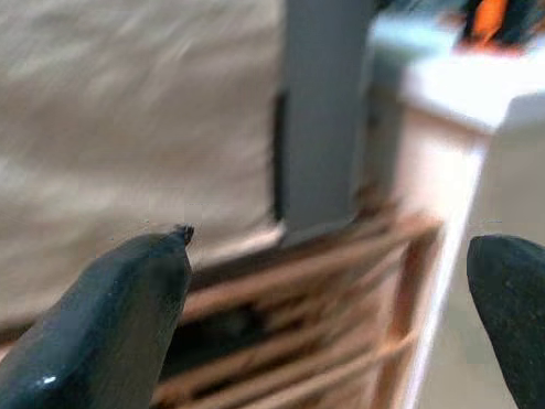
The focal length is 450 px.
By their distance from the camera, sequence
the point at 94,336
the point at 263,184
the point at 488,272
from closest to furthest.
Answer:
the point at 94,336
the point at 488,272
the point at 263,184

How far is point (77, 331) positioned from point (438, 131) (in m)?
0.44

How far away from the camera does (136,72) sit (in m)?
0.28

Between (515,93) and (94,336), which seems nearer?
(94,336)

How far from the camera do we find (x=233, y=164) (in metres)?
0.34

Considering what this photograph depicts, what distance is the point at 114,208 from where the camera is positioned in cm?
30.7

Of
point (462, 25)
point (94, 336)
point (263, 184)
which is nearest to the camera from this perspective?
point (94, 336)

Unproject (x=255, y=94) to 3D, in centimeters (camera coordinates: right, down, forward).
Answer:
(-1.2, -7.8, 31.9)

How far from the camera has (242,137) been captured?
33.0 cm

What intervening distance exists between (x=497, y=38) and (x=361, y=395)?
1.785 feet

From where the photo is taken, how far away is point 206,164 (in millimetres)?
326

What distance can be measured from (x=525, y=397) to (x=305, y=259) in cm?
35.5

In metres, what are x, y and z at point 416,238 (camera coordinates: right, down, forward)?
(0.161, 0.038, 0.496)

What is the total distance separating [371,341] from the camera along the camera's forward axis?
608 millimetres

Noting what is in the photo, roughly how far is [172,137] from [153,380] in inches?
9.26

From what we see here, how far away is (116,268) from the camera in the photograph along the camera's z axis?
0.07 m

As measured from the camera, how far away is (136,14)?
0.26 m

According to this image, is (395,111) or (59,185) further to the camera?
(395,111)

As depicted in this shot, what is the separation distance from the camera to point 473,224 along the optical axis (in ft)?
1.57

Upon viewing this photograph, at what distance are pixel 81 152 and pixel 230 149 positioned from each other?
10.0cm

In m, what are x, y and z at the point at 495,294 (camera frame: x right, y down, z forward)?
(0.045, 0.018, 0.088)

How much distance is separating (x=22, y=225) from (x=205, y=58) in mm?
155
